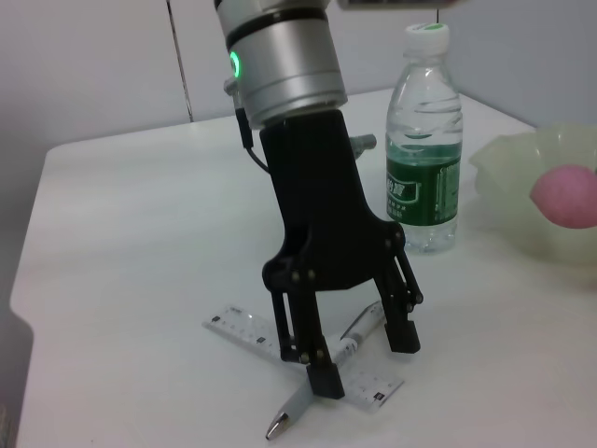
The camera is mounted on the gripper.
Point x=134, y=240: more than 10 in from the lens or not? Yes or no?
Yes.
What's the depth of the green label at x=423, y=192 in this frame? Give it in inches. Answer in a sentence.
It's 17.6 in away.
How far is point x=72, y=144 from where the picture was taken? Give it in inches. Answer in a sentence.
I'd estimate 31.8 in.
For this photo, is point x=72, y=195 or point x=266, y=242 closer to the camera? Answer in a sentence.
That's point x=266, y=242.
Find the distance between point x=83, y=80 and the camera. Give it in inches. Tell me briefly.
Around 31.1 in.
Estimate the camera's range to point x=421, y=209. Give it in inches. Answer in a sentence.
It's 17.9 in away.
